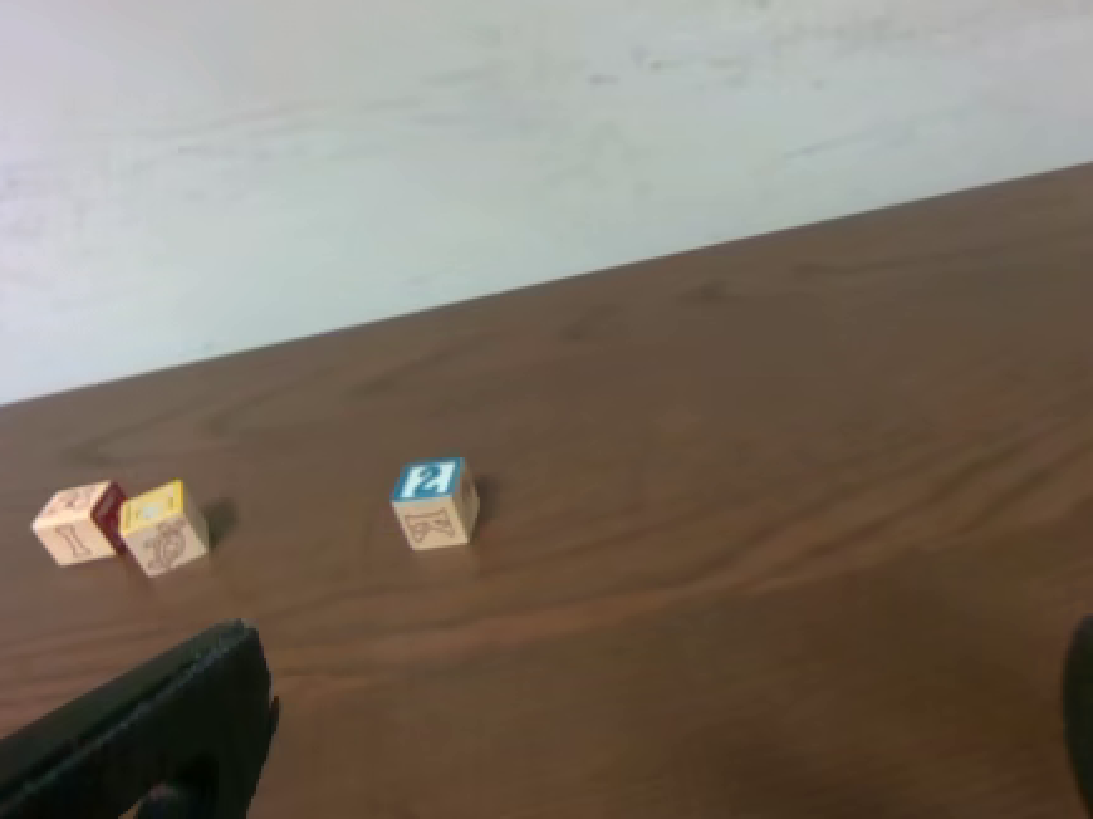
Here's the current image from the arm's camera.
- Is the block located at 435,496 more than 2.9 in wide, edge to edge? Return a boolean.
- False
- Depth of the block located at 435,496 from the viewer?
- Maybe 36.8 cm.
